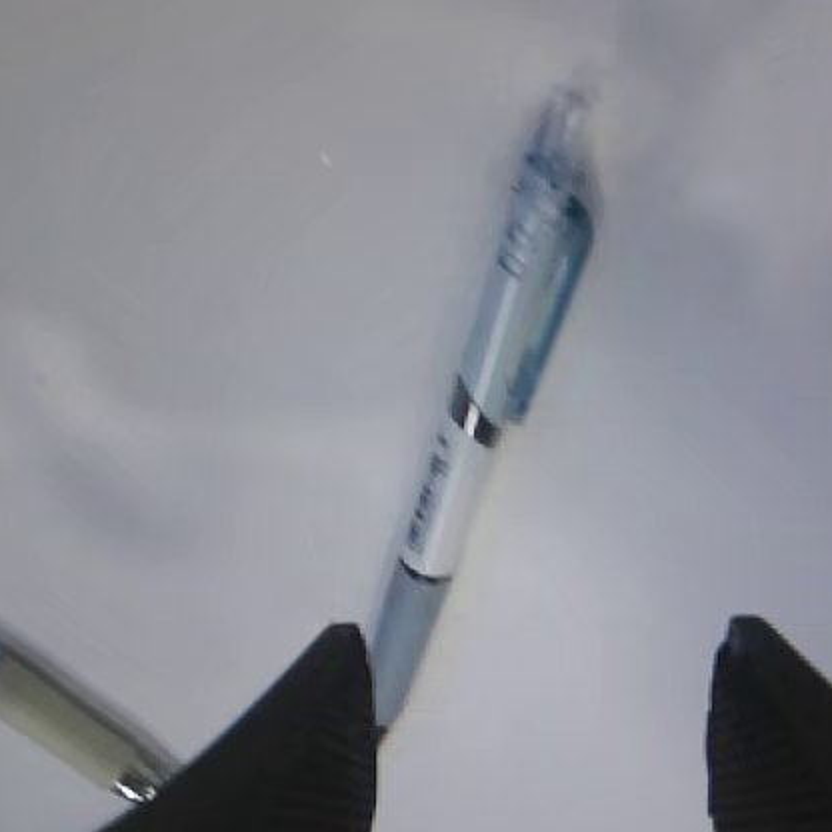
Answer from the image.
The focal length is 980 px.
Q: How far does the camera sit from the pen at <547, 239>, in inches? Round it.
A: 7 in
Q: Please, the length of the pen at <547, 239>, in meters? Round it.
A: 0.14 m
